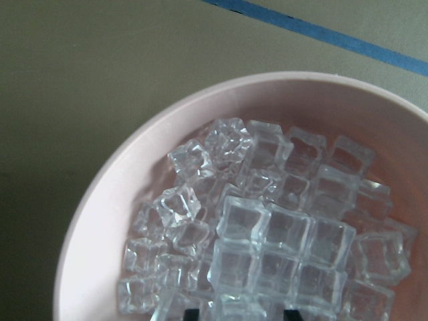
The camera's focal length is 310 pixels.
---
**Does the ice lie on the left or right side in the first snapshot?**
Right.

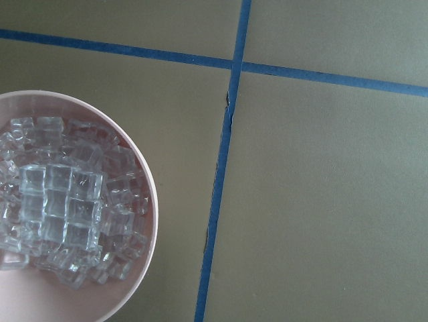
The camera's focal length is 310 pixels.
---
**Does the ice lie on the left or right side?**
Left.

